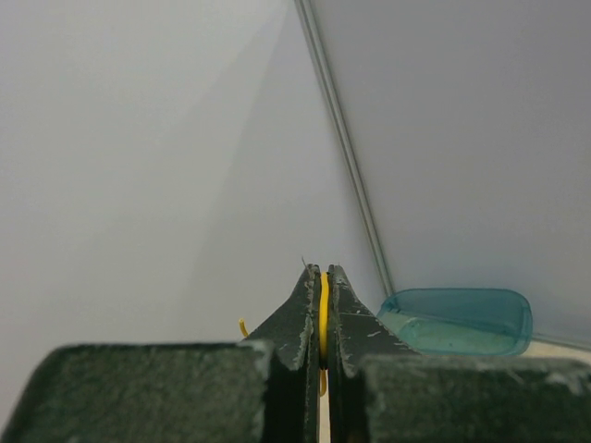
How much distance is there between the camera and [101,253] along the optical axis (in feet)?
2.263

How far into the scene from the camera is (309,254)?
3.342 ft

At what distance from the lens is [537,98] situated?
73.3 cm

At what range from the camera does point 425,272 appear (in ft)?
3.634

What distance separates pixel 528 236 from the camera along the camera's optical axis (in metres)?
0.859

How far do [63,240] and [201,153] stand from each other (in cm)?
28.9

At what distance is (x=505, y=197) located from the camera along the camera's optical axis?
0.858 meters

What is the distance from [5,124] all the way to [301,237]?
0.613 m

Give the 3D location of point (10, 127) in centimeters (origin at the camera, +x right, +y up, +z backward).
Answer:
(-40.9, 13.6, -60.2)

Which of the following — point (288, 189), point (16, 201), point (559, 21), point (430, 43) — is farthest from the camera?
point (288, 189)

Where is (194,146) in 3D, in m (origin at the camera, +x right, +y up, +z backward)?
(-0.196, 0.147, -0.800)

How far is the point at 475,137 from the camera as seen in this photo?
2.783ft

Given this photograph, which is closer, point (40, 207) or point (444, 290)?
point (40, 207)

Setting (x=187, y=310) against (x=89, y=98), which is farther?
(x=187, y=310)

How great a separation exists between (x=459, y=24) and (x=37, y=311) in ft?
2.971

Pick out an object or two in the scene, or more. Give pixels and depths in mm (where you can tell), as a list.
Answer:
- teal tray [458, 321]: 1023 mm
- thin yellow cable [324, 310]

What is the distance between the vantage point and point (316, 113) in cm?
102.6

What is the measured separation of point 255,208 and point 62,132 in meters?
0.392
